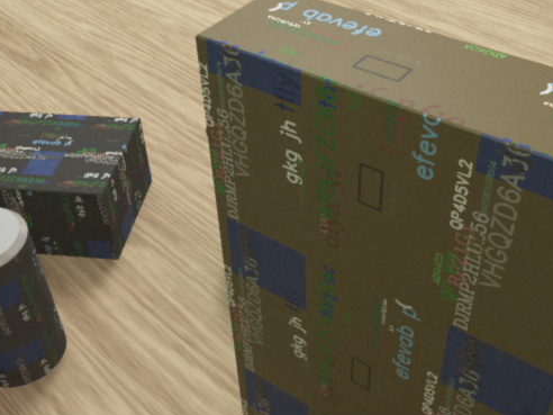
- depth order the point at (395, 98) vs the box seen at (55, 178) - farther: The box seen at (55, 178).
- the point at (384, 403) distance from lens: 37.0 centimetres.
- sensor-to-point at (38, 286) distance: 50.4 centimetres.
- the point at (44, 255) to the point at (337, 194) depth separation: 33.7 centimetres.
